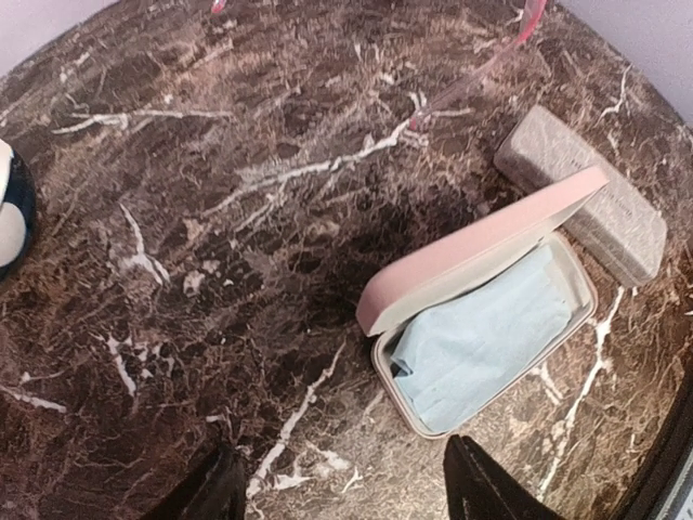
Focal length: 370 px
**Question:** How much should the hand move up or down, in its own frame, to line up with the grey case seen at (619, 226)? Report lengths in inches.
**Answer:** 0.8in up.

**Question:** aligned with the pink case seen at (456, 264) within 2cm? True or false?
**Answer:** False.

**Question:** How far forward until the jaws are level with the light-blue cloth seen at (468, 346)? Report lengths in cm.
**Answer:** 10.7cm.

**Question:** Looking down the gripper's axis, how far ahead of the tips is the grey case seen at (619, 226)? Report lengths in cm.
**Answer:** 15.0cm.

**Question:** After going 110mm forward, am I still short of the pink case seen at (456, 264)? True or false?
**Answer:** False.

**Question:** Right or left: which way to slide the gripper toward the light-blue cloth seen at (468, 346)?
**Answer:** Right.

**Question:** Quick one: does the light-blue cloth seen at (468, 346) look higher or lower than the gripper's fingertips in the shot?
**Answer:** Higher.

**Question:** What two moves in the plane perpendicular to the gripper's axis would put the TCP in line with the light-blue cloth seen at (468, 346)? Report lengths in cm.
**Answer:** 7.5cm right, then 4.3cm down.

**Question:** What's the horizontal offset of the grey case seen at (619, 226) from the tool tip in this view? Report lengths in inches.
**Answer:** 8.1in right.

